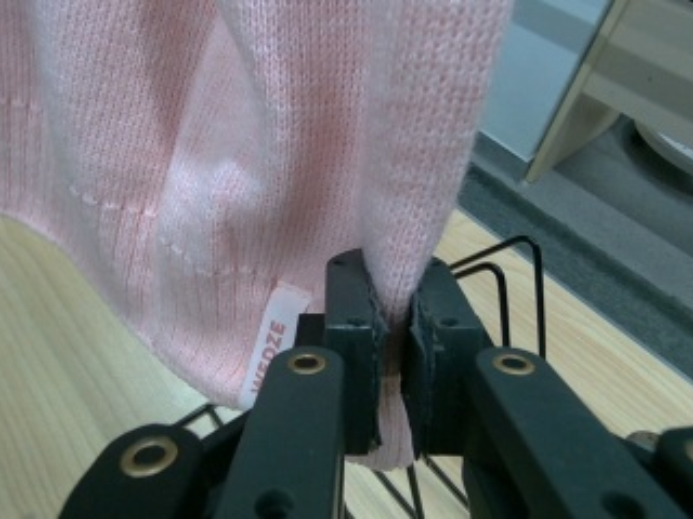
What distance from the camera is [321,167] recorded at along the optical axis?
0.339ft

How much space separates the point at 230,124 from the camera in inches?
4.50

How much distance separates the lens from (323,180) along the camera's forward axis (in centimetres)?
10.6

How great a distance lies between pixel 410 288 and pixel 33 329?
35.1 cm

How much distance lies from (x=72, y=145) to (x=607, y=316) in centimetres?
126.9

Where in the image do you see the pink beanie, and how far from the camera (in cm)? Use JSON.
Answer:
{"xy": [187, 163], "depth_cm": 13.2}

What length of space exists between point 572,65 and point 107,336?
1271 mm

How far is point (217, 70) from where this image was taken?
0.381ft

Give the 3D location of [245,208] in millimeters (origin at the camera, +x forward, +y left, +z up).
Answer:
(116, 25, 13)

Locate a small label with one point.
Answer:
(267,353)

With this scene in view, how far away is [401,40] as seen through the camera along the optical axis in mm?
69

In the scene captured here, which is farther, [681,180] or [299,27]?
[681,180]

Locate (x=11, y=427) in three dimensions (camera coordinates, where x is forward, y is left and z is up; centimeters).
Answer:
(29.6, 21.3, -10.7)

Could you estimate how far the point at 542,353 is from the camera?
37.4 centimetres

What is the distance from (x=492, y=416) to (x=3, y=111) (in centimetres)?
16.5

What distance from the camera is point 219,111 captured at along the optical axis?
11.8 cm

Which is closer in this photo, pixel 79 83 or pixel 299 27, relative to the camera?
pixel 299 27

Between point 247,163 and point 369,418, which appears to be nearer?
point 369,418

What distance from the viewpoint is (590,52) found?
116.7 centimetres
